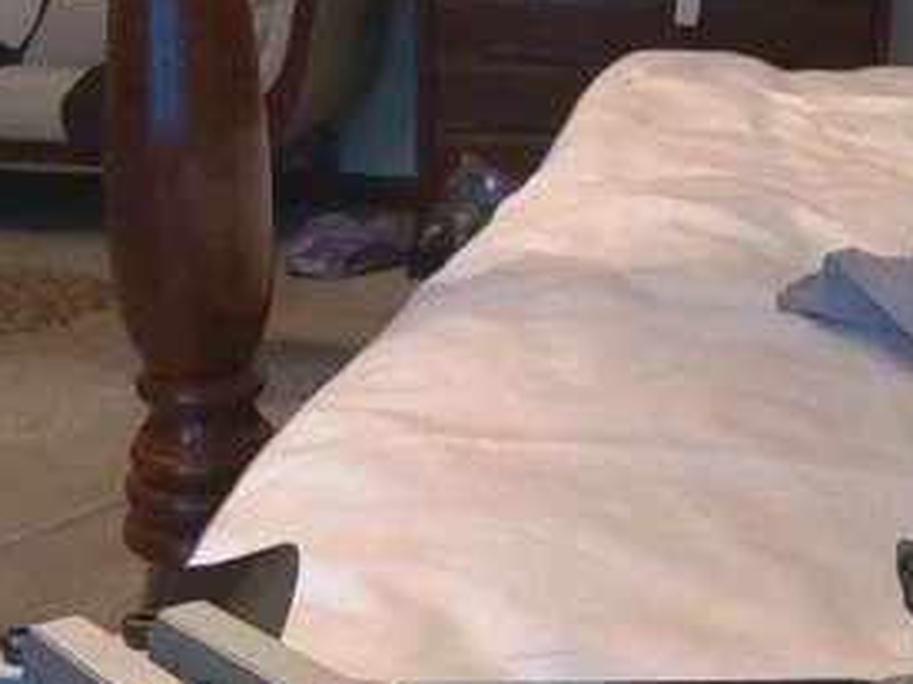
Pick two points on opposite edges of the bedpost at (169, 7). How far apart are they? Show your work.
Actual size ≈ 7.5 cm
Opposite edges: (112, 11), (248, 3)
Size in the image = √((248 − 112)² + (11 − 3)²) = 136 px
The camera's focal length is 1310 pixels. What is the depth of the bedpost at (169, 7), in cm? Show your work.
Distance from the camera = focal length × actual size / size in the image = 1310 × 7.5 / 136 = 72.2 cm
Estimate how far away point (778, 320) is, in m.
0.584
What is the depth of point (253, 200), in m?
0.778
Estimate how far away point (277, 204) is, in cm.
362.9
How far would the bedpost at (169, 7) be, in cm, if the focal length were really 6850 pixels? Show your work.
Distance from the camera = focal length × actual size / size in the image = 6850 × 7.5 / 136 = 377.8 cm
